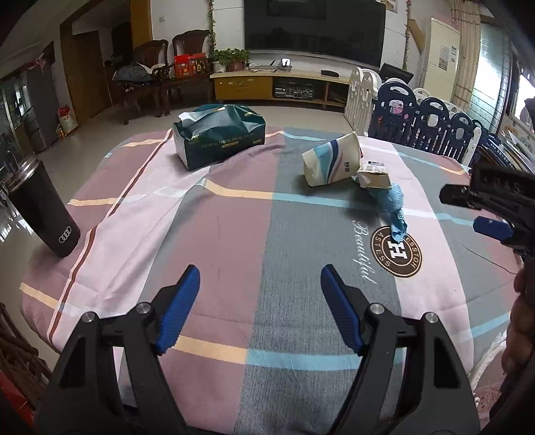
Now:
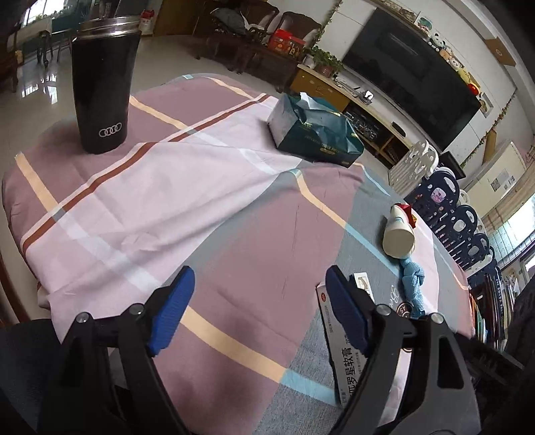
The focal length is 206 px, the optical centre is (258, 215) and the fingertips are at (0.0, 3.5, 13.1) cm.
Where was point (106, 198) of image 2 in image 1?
[83, 280]
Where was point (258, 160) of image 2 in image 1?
[172, 190]
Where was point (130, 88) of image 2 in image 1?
[62, 201]
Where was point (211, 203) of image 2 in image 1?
[141, 244]
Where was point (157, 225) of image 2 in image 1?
[114, 278]
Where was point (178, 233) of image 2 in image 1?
[124, 277]
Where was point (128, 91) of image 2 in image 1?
[62, 203]
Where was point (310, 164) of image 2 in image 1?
[218, 165]
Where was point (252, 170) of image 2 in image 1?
[169, 201]
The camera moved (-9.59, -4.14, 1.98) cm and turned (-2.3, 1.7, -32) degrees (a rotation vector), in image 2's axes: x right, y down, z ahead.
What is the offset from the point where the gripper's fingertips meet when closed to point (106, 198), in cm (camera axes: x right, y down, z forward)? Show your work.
Same point in image 1: (83, 280)
Lens distortion: too large to triangulate
Estimated depth ≈ 15.9 cm
Right of the camera ≈ -14.7 cm
Down from the camera ≈ -1.6 cm
Offset = (right, down, depth) - fingertips = (-14.7, -1.6, 15.9) - (0.0, 3.5, 13.1) = (-14.7, -5.1, 2.8) cm
Would closing now pinch that exact spot? no
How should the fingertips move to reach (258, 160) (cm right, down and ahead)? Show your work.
Same point in image 1: (172, 190)
Lens distortion: too large to triangulate
Estimated depth ≈ 26.4 cm
Right of the camera = (x - centre x) × depth / focal length = (258 - 258) × 26.4 / 206 = 0.0 cm
Down from the camera = (y - centre y) × depth / focal length = (160 - 215) × 26.4 / 206 = -7.0 cm
Offset = (right, down, depth) - fingertips = (0.0, -7.0, 26.4) - (0.0, 3.5, 13.1) = (0.0, -10.5, 13.3) cm
Would closing now pinch that exact spot? no
